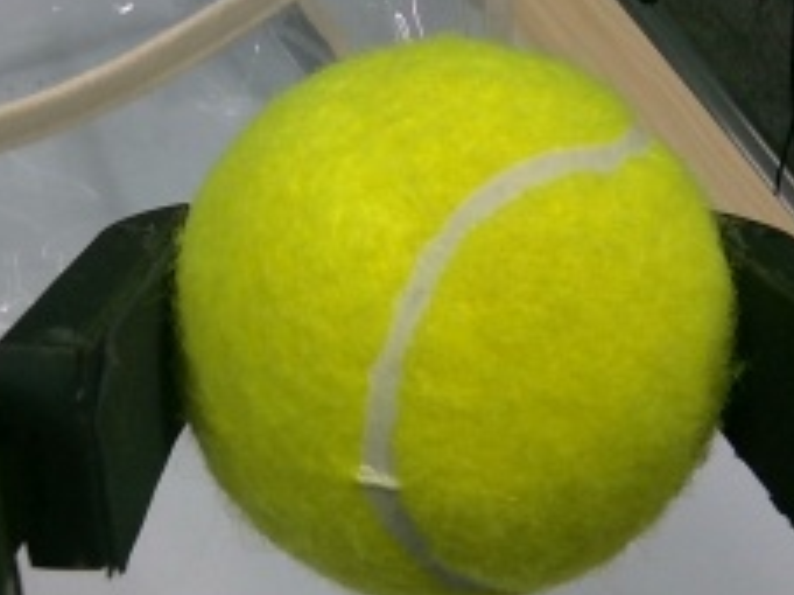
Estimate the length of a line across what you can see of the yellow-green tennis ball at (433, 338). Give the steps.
Physical span ≈ 5.6 cm
Edge pixels: (254, 519), (632, 140)
Apparent span = √((632 - 254)² + (519 - 140)²) = 535 px
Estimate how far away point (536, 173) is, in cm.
7.4
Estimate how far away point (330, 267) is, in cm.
7.1
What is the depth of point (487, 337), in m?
0.07
